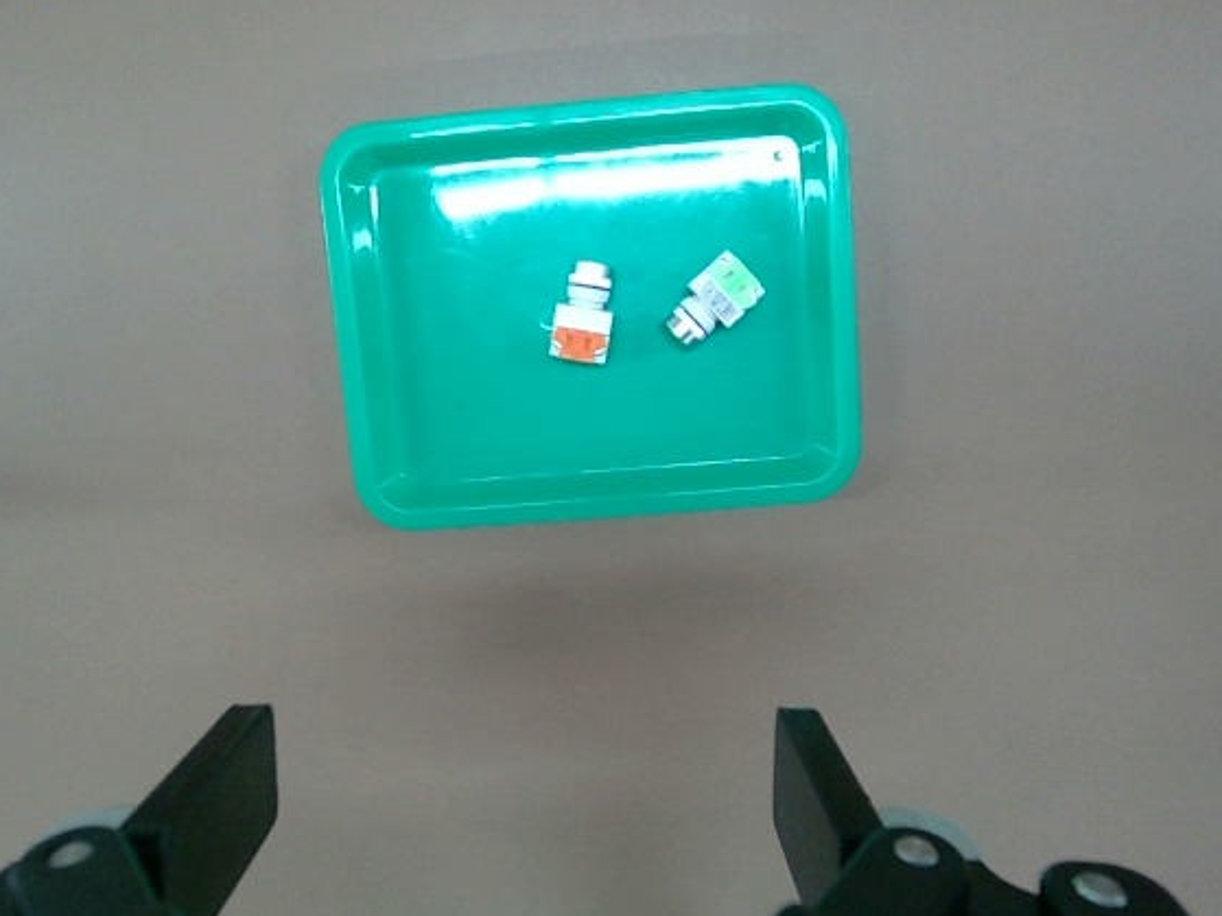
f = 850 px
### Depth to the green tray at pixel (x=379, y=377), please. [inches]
22.3 in or so.

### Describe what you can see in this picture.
A green rectangular tray with rounded corners sits on a plain greyish-brown surface, with light reflecting off its shiny base. Inside it are two small, mostly white parts, one with an orange section and one with a light green section. Two dark gripper fingers reach in from the bottom of the view.

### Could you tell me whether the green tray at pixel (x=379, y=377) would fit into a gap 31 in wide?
Yes

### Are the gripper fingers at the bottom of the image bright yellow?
No, the gripper fingers are black or very dark.

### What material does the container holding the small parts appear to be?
It looks like glossy plastic.

